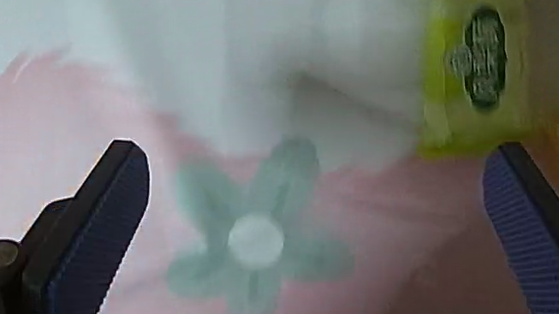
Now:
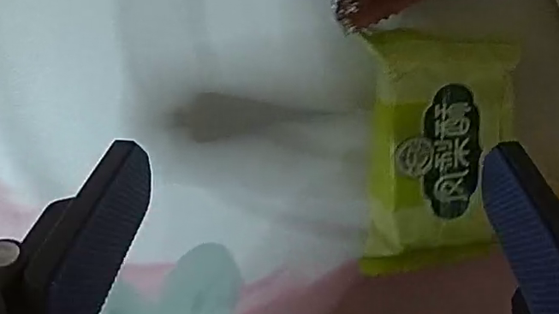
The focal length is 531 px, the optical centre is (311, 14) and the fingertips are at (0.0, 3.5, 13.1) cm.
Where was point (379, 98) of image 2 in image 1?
[431, 17]
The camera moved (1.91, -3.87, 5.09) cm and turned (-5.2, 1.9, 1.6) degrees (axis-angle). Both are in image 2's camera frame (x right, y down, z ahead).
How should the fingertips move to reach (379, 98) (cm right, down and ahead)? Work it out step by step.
In image 1: (431, 17)
Lens distortion: small
With the camera's turn undone = (431, 17) rotated by (5.2, -1.9, -1.6) degrees = (412, -34)
Disparity in y = -34 - 98 = -132 px
Pixels from centre = -34 - 14 = -48 px
Depth = (focal length * move down - pixels from centre * move ahead) / disparity = (531 * (-3.87) - (-48) * 5.09) / (-132) = (-2054.97 - (-244.32)) / (-132) = -1810.65 / (-132) = 13.7 cm
Right of the camera = (x - centre x) * depth / focal length = (379 - 311) * 13.7 / 531 = 1.8 cm
Down from the camera = (y - centre y) * depth / focal length = (98 - 14) * 13.7 / 531 = 2.2 cm
From the fingertips = (right, down, depth) - fingertips = (1.8, 2.2, 13.7) - (0.0, 3.5, 13.1) = (1.8, -1.3, 0.6) cm
Between the fingers? maybe
